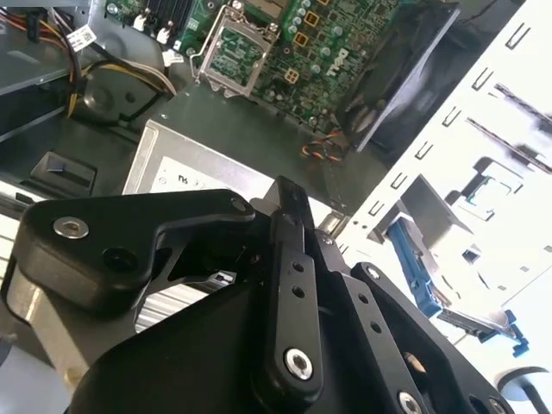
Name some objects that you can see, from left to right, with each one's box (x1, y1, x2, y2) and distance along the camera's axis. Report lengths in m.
green circuit board: [178, 0, 424, 133], 0.309 m
black cooling fan: [336, 2, 460, 152], 0.191 m

